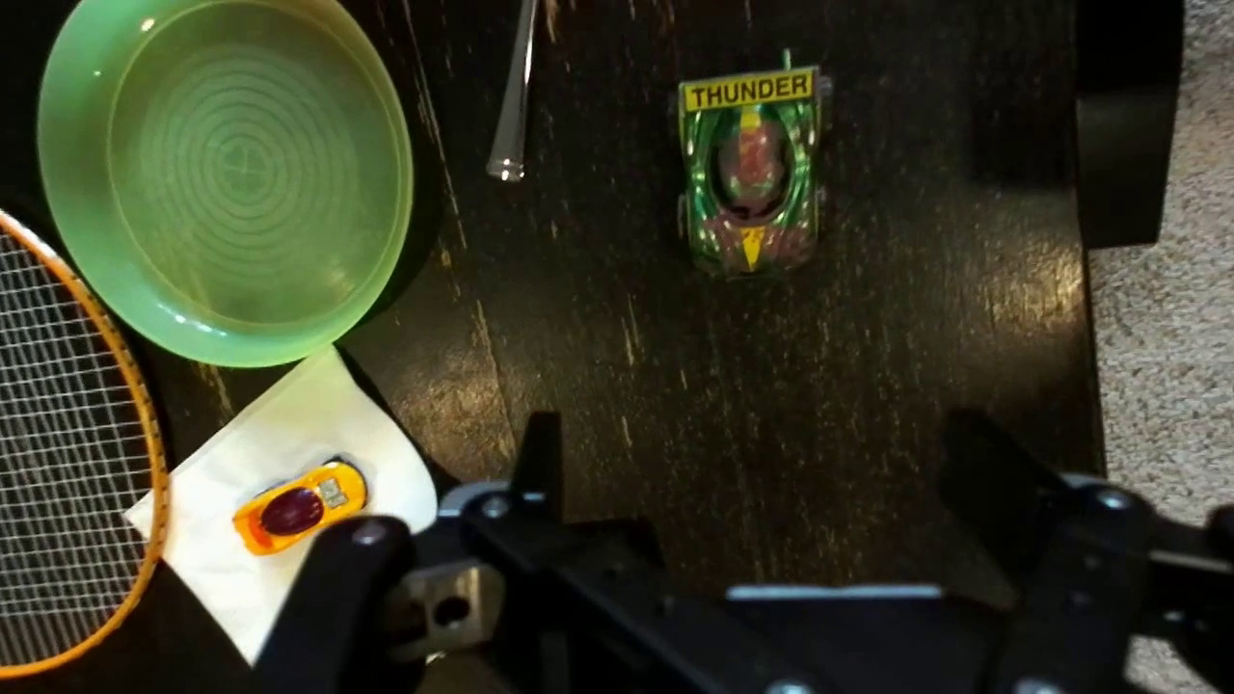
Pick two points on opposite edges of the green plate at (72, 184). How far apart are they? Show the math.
True size ≈ 18.4 cm
Edge pixels: (42, 184), (421, 184)
Size in pixels = 421 − 42 = 379 px
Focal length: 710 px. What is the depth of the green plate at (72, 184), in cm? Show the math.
Distance = focal length × true size / size in pixels = 710 × 18.4 / 379 = 34.5 cm
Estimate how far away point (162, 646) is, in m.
0.417
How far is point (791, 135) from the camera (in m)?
0.263
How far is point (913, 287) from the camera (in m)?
0.309
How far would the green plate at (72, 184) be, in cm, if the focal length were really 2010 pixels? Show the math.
Distance = focal length × true size / size in pixels = 2010 × 18.4 / 379 = 97.6 cm
